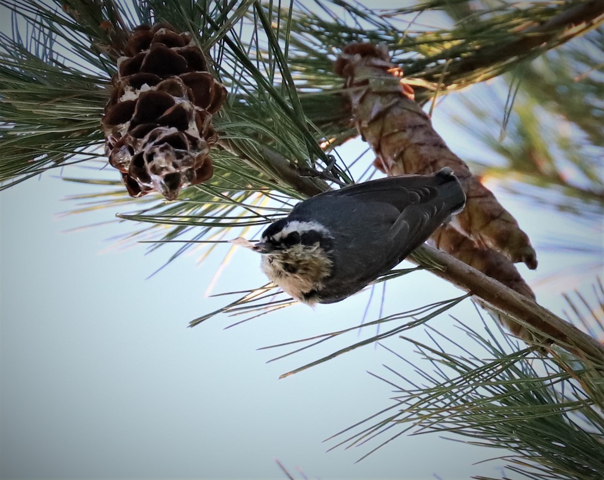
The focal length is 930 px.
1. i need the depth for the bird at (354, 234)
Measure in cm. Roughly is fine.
about 40 centimeters
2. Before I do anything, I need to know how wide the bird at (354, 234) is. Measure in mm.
about 41 millimeters
